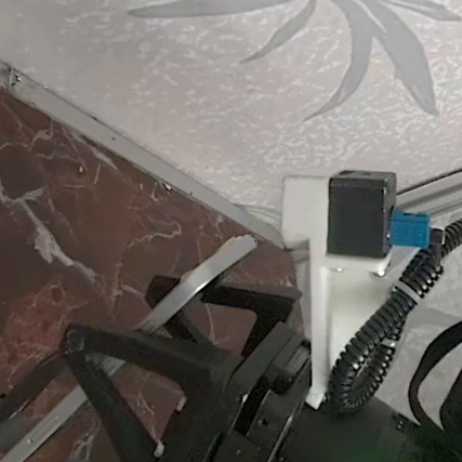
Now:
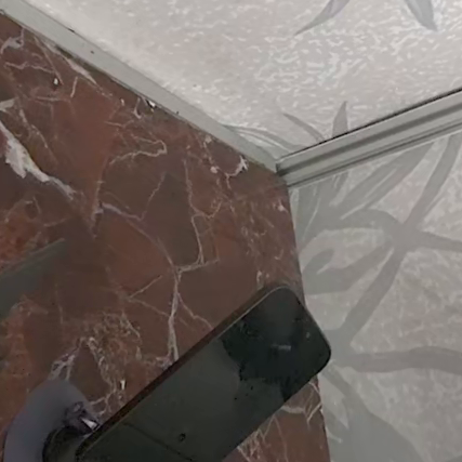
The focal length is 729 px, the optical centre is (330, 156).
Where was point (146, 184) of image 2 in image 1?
[162, 265]
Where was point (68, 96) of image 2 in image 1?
[92, 183]
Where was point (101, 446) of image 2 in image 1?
out of view
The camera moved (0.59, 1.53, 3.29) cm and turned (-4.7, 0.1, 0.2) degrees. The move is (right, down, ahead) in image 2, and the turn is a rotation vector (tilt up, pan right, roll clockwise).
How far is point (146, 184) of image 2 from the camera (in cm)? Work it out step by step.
Match in image 1: (162, 265)
Lens distortion: small, but non-square pixels can throw off triangulation
Depth ≈ 62.1 cm
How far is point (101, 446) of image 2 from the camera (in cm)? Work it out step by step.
Match in image 1: out of view, so can't triangulate
Depth ≈ 38.9 cm
